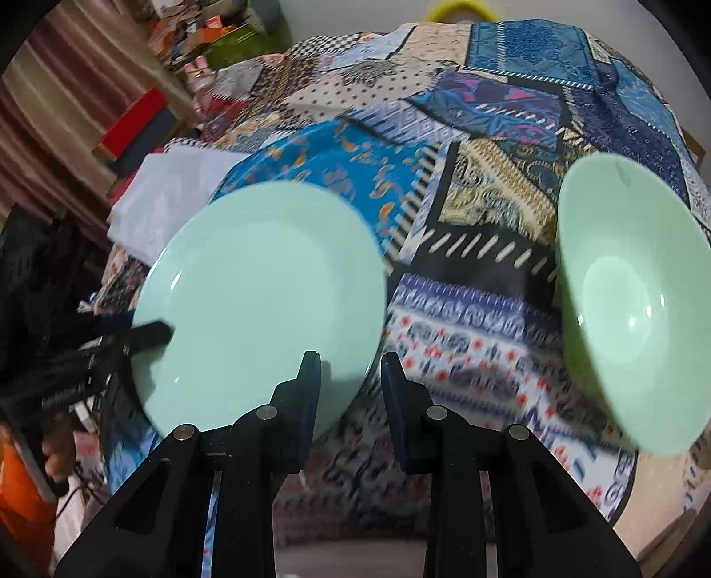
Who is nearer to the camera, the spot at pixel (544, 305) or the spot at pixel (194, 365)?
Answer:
spot at pixel (544, 305)
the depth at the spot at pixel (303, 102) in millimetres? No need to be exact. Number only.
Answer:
336
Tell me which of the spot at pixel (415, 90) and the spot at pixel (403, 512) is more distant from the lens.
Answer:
spot at pixel (415, 90)
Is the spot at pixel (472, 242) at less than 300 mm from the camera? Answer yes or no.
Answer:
yes
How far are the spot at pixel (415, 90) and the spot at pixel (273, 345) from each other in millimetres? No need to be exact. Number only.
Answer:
366
